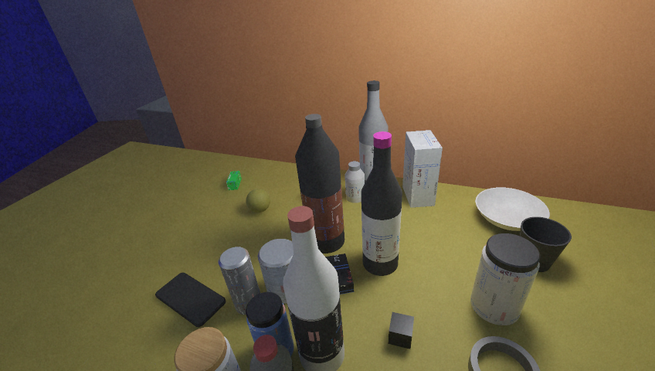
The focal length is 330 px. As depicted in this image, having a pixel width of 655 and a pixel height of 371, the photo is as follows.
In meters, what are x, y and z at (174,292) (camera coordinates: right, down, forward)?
(-0.315, 0.221, 0.675)

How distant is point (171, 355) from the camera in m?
0.571

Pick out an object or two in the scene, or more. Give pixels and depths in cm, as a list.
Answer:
- jar (269, 319): 47.6 cm
- bottle (313, 297): 41.8 cm
- box (233, 180): 98.4 cm
- bowl (509, 207): 82.1 cm

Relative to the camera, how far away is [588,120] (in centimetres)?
95.6

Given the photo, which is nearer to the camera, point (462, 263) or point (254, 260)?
point (462, 263)

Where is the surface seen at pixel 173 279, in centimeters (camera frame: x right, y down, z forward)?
(-33.2, 20.2, 70.5)

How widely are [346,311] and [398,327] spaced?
0.110 meters

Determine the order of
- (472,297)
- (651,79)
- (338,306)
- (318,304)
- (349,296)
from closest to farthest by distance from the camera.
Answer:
(318,304)
(338,306)
(472,297)
(349,296)
(651,79)

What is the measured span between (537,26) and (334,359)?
96.4 centimetres

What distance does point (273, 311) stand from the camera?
48.8 centimetres

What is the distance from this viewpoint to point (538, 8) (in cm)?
85.9

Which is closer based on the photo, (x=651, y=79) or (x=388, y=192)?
(x=388, y=192)

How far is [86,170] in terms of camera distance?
1181mm

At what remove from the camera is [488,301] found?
54.9cm

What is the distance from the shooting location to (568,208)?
80.9cm

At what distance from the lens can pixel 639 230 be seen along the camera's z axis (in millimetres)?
729

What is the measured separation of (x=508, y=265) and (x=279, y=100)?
1041 mm

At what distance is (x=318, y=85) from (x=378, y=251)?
0.766m
